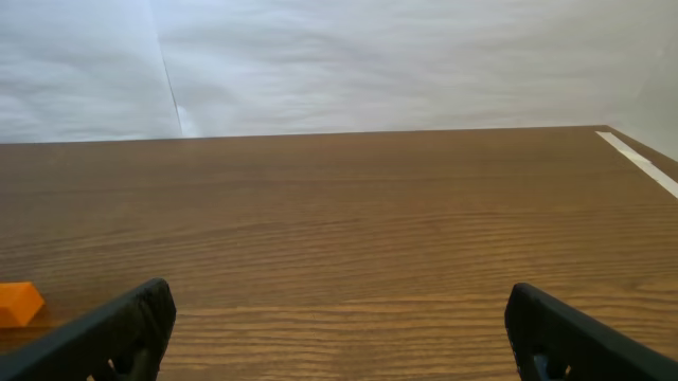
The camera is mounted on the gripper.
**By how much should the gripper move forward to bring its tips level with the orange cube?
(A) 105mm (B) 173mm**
A

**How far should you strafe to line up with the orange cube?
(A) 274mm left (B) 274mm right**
A

